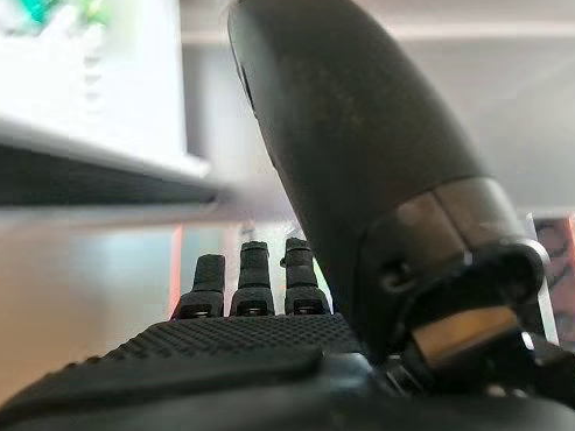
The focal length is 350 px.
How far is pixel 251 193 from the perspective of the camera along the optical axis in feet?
2.170

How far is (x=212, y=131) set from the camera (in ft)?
2.151

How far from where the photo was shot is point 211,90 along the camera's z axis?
64.9 cm

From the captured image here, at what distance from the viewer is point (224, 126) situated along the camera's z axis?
65.4 centimetres

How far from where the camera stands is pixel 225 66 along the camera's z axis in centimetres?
64.4

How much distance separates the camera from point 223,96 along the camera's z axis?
25.57 inches
